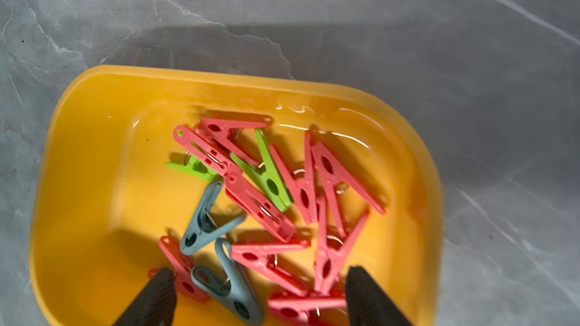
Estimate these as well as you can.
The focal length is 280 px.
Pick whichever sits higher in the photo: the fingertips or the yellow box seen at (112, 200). The yellow box seen at (112, 200)
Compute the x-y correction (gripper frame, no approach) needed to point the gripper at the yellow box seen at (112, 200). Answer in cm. Left by 12.3 cm, then down by 7.8 cm
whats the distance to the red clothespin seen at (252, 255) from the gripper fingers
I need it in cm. 10.6 cm
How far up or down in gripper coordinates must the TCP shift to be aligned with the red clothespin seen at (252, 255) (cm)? Down by 7.6 cm
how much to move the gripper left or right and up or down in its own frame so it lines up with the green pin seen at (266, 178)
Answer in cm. Right by 0.9 cm, then down by 3.1 cm
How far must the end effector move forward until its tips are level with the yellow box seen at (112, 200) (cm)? 12.7 cm
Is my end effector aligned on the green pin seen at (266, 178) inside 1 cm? No
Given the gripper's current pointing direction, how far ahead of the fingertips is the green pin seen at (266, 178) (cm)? 9.5 cm
